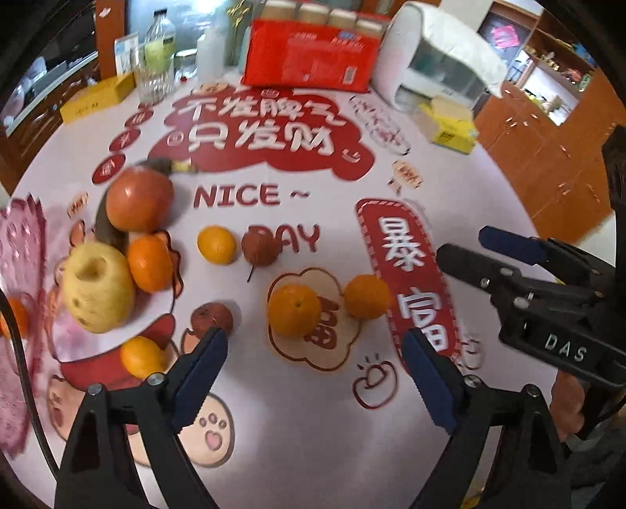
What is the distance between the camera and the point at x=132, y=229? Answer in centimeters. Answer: 16.7
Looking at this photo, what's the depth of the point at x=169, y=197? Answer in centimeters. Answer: 18.3
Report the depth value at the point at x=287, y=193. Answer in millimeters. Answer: 256
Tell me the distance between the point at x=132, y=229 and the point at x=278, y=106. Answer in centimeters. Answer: 31.8
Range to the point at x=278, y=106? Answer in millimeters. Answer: 347
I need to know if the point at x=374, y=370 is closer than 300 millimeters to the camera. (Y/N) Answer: Y.
